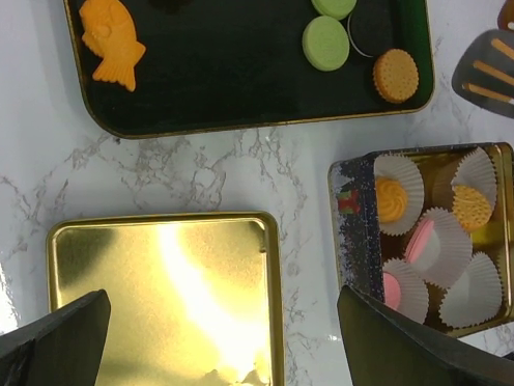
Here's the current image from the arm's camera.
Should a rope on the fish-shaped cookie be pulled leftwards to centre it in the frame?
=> No.
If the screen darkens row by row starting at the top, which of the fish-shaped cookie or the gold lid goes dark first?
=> The fish-shaped cookie.
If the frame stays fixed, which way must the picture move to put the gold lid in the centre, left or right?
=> Right.
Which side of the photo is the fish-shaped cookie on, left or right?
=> Left.
